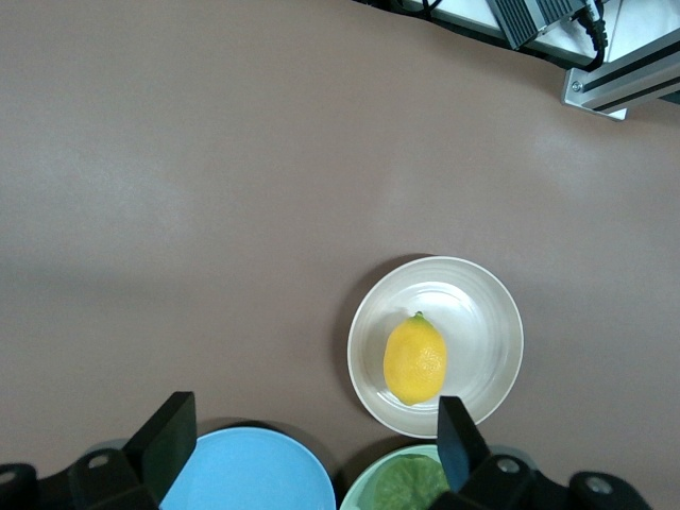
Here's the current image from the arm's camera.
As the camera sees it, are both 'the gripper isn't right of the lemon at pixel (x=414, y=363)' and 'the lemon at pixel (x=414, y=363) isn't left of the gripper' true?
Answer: yes
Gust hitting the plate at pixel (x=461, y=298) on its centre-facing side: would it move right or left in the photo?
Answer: right
